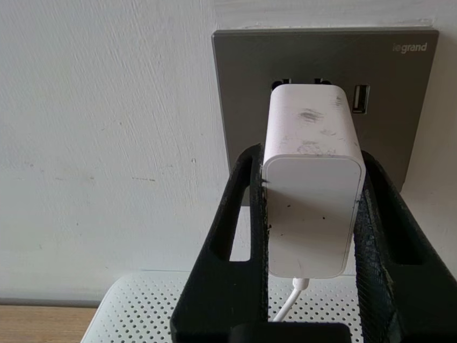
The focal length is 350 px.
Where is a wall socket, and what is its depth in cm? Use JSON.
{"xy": [324, 61], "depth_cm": 12.9}
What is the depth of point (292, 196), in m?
0.11
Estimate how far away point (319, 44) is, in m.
0.13
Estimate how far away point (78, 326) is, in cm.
23.3
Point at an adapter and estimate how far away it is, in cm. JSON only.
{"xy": [313, 189], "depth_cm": 10.4}
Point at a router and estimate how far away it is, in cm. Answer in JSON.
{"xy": [146, 314], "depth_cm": 20.2}
